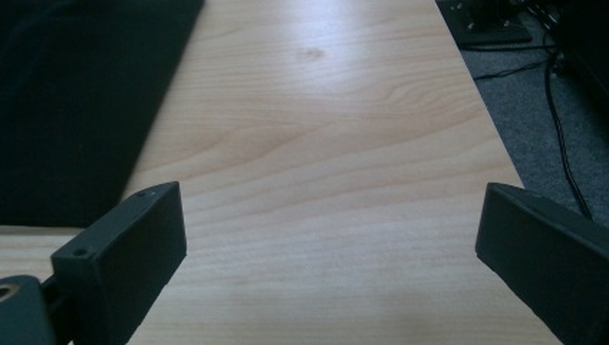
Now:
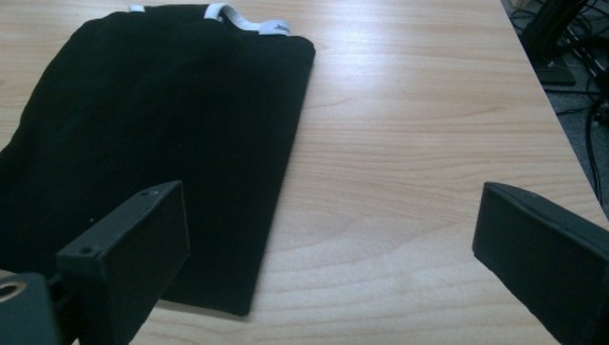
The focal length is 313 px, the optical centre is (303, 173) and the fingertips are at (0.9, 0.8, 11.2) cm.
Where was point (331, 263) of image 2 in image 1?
[204, 173]
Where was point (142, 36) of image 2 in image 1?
out of view
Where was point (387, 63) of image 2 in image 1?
out of view
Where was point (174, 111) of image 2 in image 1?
[47, 52]
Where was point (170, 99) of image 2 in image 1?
[42, 42]
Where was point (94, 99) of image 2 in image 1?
out of view
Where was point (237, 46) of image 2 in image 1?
out of view
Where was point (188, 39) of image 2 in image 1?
out of view
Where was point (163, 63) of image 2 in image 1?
[37, 10]
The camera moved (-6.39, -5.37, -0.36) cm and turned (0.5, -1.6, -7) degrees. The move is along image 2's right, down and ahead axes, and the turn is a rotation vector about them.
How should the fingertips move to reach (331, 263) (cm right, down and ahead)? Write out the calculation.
In image 1: (204, 173)
Lens distortion: small
Corrected for the turn = (204, 173) rotated by (-0.5, 1.6, 7) degrees = (214, 164)
Parallax in x = 214 − 331 = -117 px
Pixels from centre = 214 − 303 = -89 px
Depth = (focal length × move right − pixels from centre × move ahead) / parallax = (313 × (-6.39) − (-89) × (-0.36)) / (-117) = (-2000.07 − 32.04) / (-117) = -2032.11 / (-117) = 17.4 cm
Right of the camera = (x − centre x) × depth / focal length = (331 − 303) × 17.4 / 313 = 1.6 cm
Down from the camera = (y − centre y) × depth / focal length = (263 − 173) × 17.4 / 313 = 5.0 cm
From the fingertips = (right, down, depth) − fingertips = (1.6, 5.0, 17.4) − (0.9, 0.8, 11.2) = (0.7, 4.2, 6.2) cm
Would closing now pinch that exact spot? no
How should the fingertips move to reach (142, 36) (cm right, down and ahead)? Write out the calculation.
In image 1: out of view, so can't triangulate
Depth ≈ 24.6 cm
Right of the camera = (x − centre x) × depth / focal length = (142 − 303) × 24.6 / 313 = -12.7 cm
Down from the camera = (y − centre y) × depth / focal length = (36 − 173) × 24.6 / 313 = -10.8 cm
From the fingertips = (right, down, depth) − fingertips = (-12.7, -10.8, 24.6) − (0.9, 0.8, 11.2) = (-13.6, -11.6, 13.4) cm
Would closing now pinch that exact spot? no
